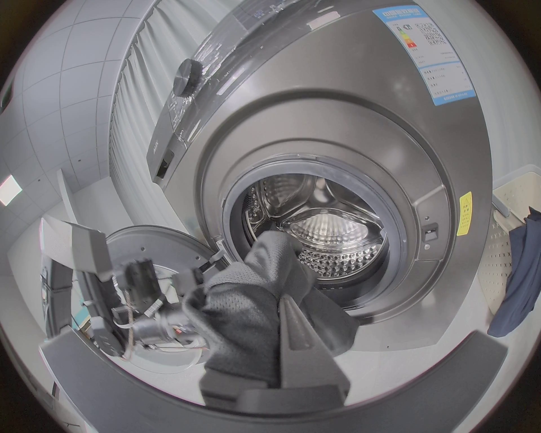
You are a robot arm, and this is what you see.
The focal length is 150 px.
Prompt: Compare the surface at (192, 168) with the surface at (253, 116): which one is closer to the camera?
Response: The surface at (192, 168) and the surface at (253, 116) differ in depth, and the closer of them is the surface at (253, 116).

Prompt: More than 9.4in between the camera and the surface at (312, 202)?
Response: Yes.

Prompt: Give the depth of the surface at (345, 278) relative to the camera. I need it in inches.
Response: The estimated depth of the surface at (345, 278) from the camera is 11.8in.

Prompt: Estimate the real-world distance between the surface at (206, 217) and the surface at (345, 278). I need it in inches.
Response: The estimated distance from the surface at (345, 278) to the surface at (206, 217) is 13.6in.

